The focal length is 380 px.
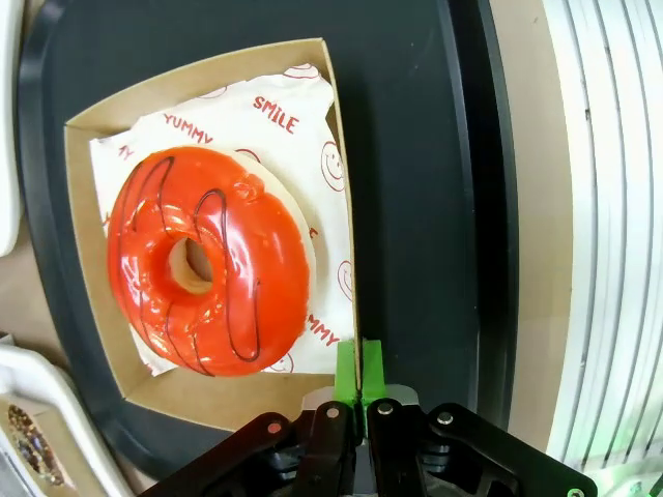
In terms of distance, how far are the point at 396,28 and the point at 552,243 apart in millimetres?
105

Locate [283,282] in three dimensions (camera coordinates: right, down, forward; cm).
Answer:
(-1.5, 0.9, 12.0)

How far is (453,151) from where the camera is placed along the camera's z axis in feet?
0.447

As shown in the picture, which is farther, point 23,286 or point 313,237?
point 23,286

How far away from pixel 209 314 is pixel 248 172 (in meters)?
0.050

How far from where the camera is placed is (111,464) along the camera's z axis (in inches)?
9.18

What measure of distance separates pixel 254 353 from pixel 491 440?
0.082 m

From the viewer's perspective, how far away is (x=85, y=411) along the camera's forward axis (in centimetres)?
21.8

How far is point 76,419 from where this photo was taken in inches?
8.03

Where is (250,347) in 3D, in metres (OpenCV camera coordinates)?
(-0.028, 0.032, 0.125)

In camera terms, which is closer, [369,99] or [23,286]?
[369,99]

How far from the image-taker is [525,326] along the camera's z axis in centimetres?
13.7

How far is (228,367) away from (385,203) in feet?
0.285

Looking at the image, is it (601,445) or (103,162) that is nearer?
(103,162)

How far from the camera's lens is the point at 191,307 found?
129mm

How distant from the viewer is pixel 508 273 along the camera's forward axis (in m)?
0.134

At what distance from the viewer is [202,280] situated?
146 mm

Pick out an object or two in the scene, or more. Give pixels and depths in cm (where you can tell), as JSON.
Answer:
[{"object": "donut", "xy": [208, 260]}, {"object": "tray", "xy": [414, 155], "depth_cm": 14.0}]
